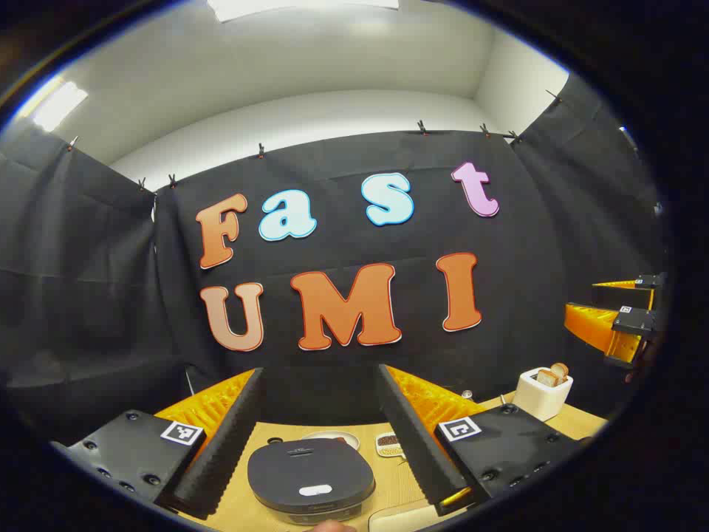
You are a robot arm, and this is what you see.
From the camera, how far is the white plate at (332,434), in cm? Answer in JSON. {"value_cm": 59.9}
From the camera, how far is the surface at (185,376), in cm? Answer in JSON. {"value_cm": 76.5}
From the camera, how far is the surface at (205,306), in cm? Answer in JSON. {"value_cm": 83.1}
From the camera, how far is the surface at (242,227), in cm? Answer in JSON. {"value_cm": 84.6}
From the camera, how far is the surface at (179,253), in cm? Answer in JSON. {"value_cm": 84.9}
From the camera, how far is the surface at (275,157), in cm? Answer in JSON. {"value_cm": 92.1}
